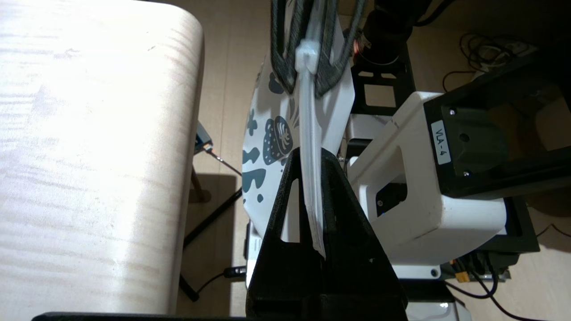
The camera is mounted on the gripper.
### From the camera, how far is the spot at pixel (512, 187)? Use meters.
0.206 m.

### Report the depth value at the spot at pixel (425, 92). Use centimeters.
28.0 cm.

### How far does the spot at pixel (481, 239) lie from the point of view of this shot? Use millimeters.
269 mm.

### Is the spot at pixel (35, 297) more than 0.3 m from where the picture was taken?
No.

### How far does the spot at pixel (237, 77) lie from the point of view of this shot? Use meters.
1.229 m.

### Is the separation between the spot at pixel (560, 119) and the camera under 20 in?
No.

